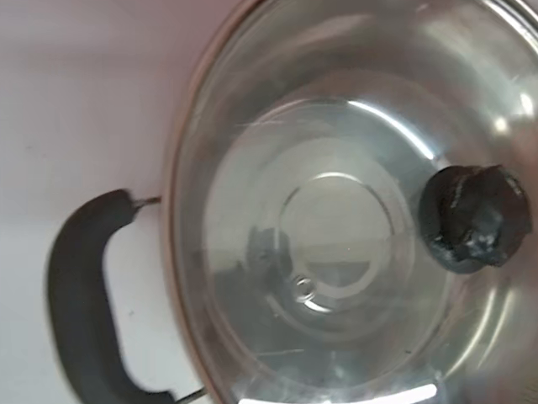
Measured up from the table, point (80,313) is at 122 mm.
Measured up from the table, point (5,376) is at 0 mm.
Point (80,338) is 122 mm above the table.
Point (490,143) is 55 mm above the table.
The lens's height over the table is 343 mm.
